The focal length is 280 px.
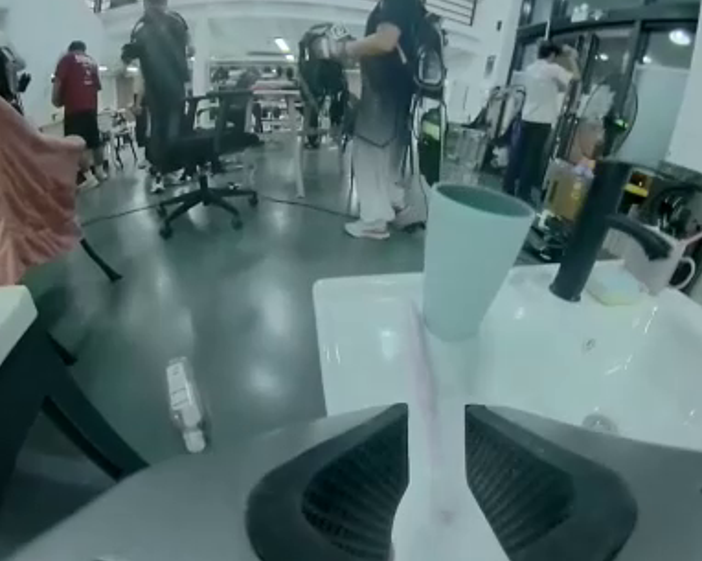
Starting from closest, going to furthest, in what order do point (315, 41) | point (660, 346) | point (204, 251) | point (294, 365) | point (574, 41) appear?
point (660, 346) < point (294, 365) < point (315, 41) < point (204, 251) < point (574, 41)

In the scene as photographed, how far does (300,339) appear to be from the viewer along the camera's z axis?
3.014ft

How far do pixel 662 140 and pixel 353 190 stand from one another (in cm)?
324.9

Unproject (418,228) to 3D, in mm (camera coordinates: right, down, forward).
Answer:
(414, -329, 1697)

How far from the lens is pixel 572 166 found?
2220 millimetres

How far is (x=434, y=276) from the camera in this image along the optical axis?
0.701ft

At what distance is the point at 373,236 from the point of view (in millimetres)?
1570

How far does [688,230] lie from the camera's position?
0.895 m

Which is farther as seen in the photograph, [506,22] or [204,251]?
[506,22]

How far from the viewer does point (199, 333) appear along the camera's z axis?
3.043 feet

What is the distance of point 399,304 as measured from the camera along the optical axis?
0.883 feet

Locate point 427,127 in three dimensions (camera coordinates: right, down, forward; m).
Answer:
(0.327, -0.726, 1.170)

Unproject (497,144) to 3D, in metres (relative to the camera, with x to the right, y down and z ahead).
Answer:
(2.260, -2.258, 3.770)

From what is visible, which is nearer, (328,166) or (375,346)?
(375,346)

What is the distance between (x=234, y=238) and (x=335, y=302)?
4.552 feet

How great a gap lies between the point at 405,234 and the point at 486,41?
5204 mm

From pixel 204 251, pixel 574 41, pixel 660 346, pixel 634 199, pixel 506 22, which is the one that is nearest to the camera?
pixel 660 346

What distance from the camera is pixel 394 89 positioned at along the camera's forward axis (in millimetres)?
1090

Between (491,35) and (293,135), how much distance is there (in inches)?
188.79

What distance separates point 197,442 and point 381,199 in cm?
129.4

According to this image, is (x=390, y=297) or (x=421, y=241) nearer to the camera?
(x=390, y=297)

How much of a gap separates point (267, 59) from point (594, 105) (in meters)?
5.684

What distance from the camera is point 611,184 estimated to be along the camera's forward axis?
0.200m
